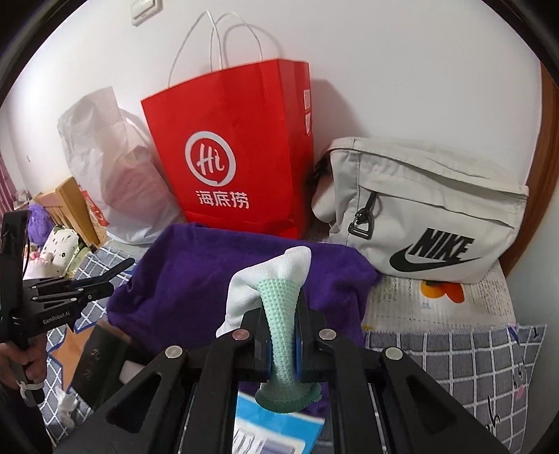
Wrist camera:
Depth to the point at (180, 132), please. 25.0 cm
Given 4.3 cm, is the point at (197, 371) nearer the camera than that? No
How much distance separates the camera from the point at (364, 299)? 23.5 cm
